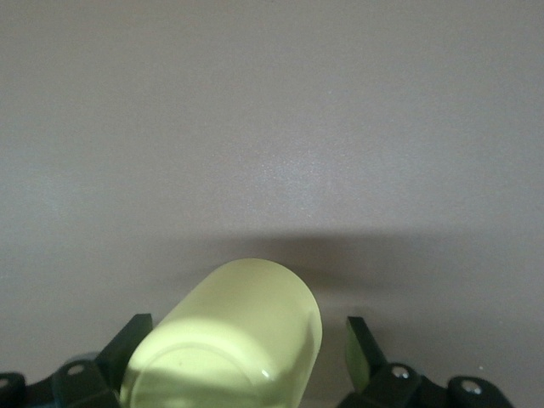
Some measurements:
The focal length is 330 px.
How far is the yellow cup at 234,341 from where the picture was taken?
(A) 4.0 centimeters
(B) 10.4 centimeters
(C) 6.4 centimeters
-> B
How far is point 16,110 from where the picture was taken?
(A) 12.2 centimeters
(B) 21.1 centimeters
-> B
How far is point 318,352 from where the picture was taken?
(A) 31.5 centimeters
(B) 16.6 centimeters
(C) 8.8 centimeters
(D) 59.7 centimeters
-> B
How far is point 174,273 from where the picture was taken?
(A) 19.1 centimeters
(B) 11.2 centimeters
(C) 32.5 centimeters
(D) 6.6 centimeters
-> A
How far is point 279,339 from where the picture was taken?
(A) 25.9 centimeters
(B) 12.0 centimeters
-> B
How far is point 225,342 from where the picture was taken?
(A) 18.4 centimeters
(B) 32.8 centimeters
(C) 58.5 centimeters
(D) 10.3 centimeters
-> D
